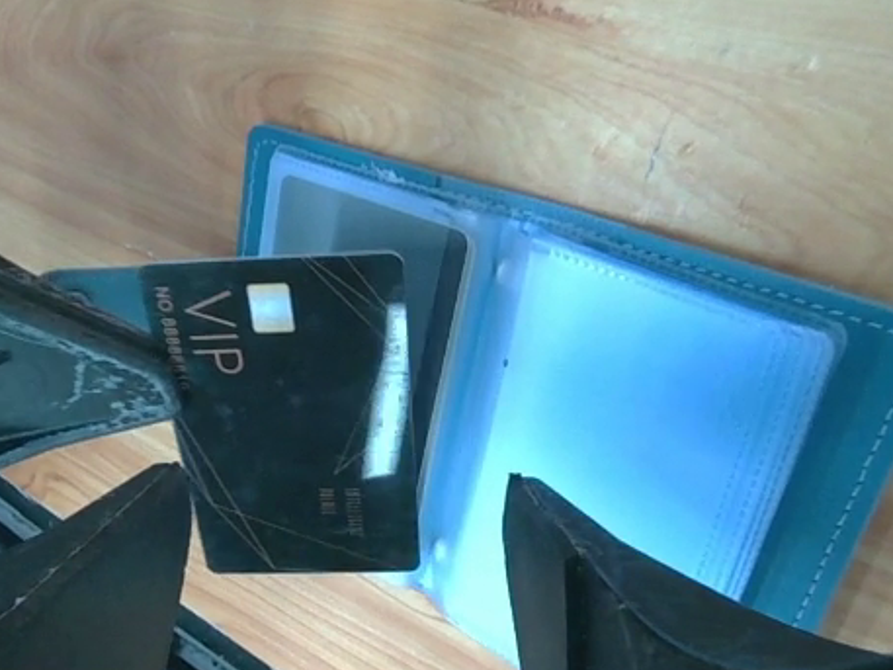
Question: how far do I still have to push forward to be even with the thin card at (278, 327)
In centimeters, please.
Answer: The axial distance from the jaws to the thin card at (278, 327) is 3.6 centimeters.

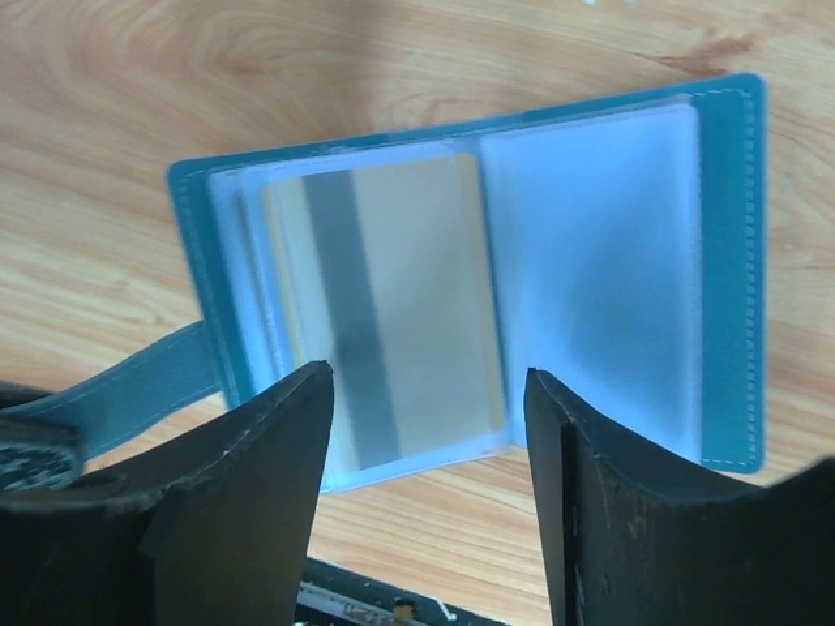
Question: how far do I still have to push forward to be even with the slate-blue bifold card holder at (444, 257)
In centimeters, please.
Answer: The axial distance from the jaws to the slate-blue bifold card holder at (444, 257) is 2.9 centimeters.

